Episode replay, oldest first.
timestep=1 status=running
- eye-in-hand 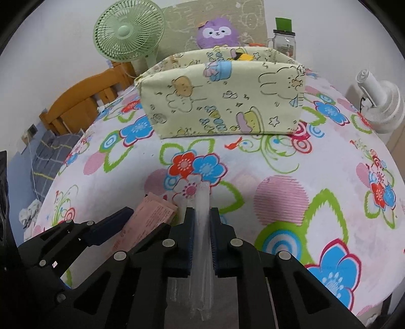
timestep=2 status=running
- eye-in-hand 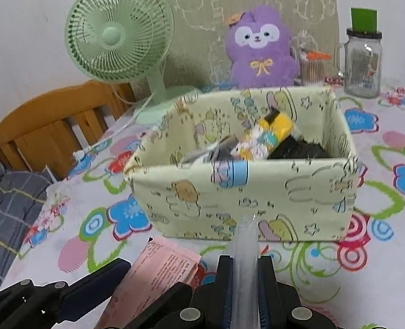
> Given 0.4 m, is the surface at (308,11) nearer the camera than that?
no
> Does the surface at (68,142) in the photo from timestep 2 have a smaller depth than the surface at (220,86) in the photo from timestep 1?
no
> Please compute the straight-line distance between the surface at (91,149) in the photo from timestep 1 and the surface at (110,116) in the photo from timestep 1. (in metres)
0.135 m
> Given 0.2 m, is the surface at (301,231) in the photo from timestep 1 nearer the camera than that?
yes
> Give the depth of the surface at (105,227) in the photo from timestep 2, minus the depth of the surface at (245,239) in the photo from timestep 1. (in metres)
0.202 m
